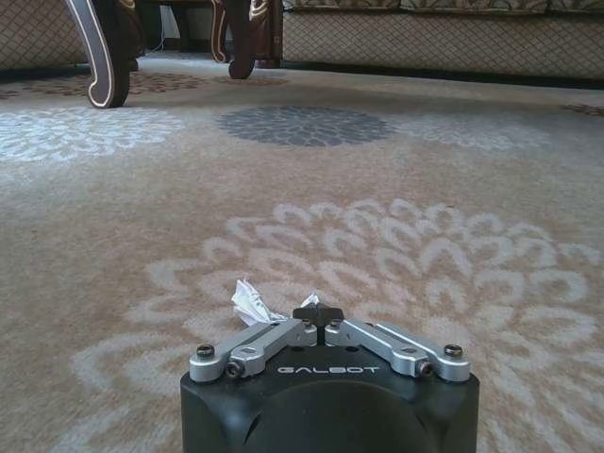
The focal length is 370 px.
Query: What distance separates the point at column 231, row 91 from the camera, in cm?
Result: 116.5 cm
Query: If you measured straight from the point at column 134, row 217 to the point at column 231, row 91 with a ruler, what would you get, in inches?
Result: 35.2 in
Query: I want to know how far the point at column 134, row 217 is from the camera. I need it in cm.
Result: 37.9 cm
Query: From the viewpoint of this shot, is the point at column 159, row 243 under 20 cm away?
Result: nope
